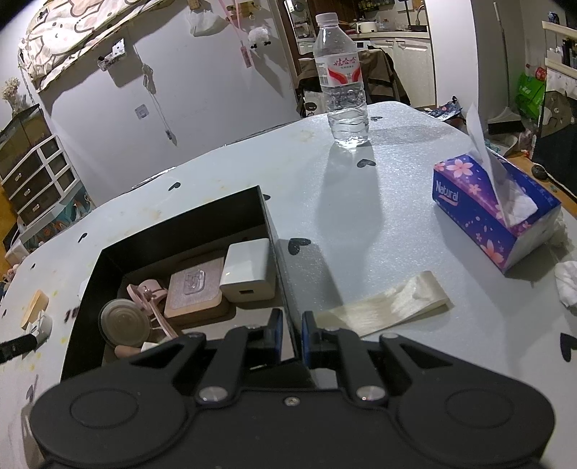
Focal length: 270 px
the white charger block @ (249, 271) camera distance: 8.7 inches
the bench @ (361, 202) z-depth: 11.7 inches
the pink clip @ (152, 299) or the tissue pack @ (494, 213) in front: the tissue pack
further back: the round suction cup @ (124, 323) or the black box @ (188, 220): the black box
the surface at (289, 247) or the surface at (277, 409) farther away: the surface at (289, 247)
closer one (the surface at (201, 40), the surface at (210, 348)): the surface at (210, 348)
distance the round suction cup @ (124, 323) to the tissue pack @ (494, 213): 13.2 inches
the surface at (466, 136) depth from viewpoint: 13.8 inches
